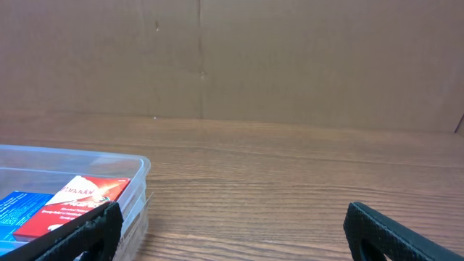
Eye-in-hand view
For alignment with the container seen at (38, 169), would you move the gripper left or right?
A. right
B. left
B
left/right distance from the fingertips to the red box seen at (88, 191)
A. left by 16 cm
B. right by 16 cm
A
Would the hand remain short of the red box following a 8 cm forward move along its axis?
A. Yes
B. No
A
How far forward must the end effector still travel before its fingertips come level with the container?
A. 18 cm
B. 12 cm
A
